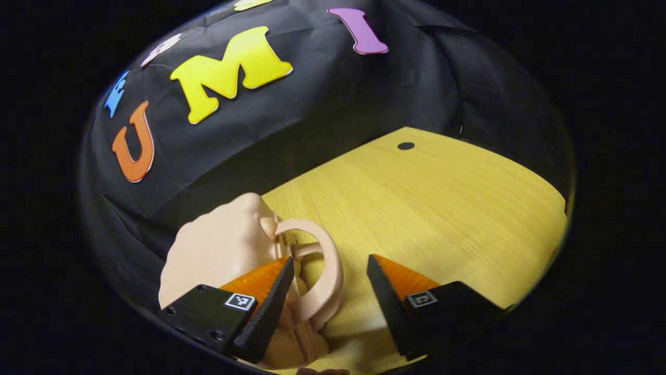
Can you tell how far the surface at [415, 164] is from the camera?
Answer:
Approx. 14 in.
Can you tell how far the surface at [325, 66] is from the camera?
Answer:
Approx. 13 in.
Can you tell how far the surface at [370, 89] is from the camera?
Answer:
Approx. 16 in.
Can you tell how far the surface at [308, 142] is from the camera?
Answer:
Approx. 17 in.
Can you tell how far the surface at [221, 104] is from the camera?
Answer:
Approx. 12 in.
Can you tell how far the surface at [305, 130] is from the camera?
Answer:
Approx. 16 in.
